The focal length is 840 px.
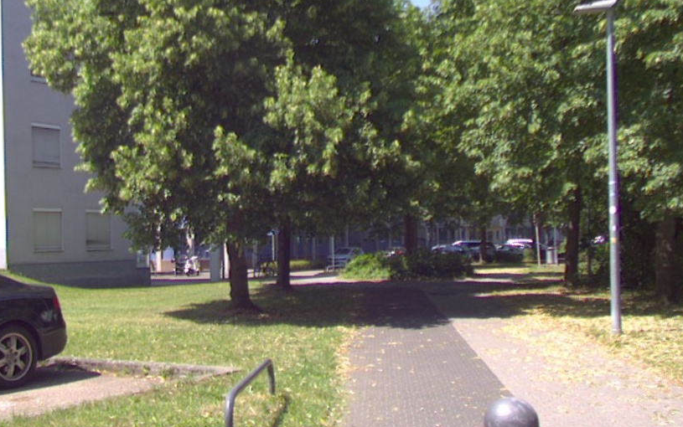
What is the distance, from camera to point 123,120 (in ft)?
55.1

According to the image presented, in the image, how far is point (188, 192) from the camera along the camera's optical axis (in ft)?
47.4

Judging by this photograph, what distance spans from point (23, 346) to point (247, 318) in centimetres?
822

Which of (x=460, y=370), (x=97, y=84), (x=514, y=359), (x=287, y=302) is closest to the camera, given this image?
(x=460, y=370)

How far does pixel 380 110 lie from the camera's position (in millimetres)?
15686

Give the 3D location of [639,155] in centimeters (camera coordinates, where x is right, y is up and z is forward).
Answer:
(456, 89, 1430)

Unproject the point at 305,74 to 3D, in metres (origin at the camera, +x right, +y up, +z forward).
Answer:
(-0.68, 2.45, 15.36)

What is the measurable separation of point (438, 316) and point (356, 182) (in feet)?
10.4

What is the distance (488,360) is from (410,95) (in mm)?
7375

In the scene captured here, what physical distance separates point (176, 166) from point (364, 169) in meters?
3.39

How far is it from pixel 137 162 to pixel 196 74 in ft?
5.89

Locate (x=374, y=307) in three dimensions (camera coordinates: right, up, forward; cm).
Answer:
(66, -203, 1894)

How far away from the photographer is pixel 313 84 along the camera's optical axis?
1465 cm

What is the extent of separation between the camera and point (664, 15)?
12.9 m

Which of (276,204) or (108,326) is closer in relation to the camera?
(108,326)

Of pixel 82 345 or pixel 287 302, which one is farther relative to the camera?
pixel 287 302

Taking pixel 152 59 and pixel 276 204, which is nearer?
pixel 152 59

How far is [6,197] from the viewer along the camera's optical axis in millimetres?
27849

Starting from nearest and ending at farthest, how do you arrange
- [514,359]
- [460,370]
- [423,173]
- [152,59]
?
[460,370] → [514,359] → [152,59] → [423,173]

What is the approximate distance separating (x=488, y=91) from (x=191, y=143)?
5104mm

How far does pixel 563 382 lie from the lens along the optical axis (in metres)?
8.76

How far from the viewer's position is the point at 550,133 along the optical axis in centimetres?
1493

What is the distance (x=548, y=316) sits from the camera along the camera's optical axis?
15.9 m
